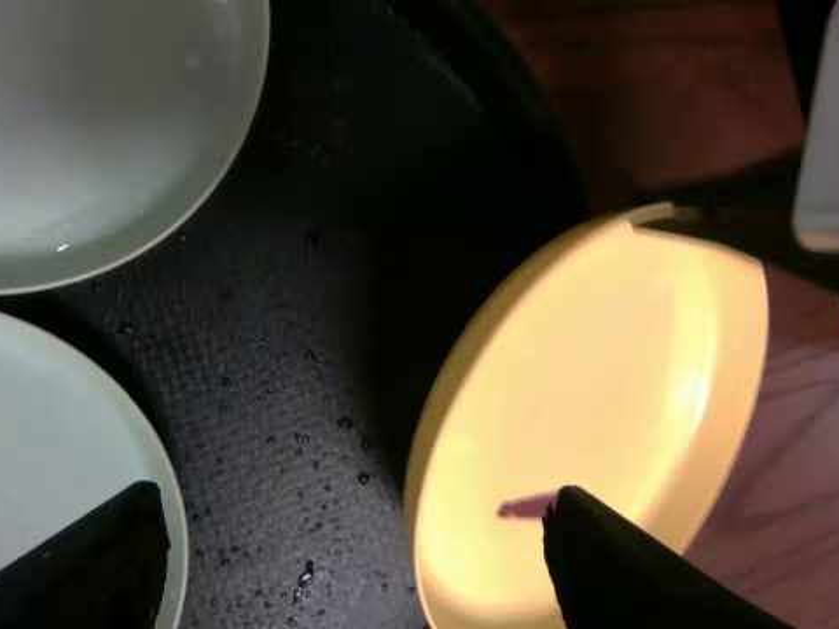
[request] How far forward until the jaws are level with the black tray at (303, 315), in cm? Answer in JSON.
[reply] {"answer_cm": 13.5}
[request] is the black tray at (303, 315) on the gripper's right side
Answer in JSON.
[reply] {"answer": false}
